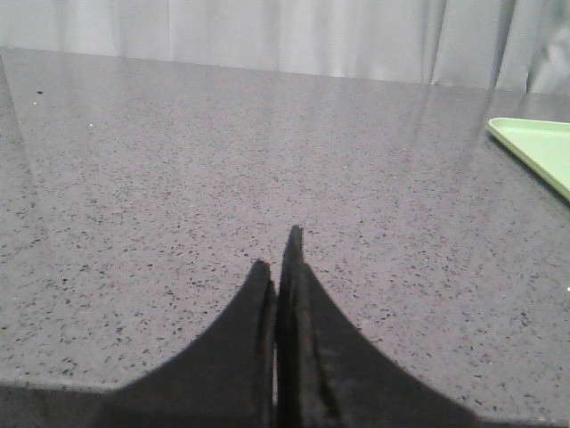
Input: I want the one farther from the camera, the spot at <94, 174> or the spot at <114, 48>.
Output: The spot at <114, 48>
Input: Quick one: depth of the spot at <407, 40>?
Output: About 71.7 centimetres
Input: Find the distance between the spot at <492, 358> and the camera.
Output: About 20.2 centimetres
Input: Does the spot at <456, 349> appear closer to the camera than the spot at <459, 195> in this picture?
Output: Yes
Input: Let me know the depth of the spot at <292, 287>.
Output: About 10.5 centimetres
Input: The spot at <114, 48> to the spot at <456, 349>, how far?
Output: About 71.5 centimetres
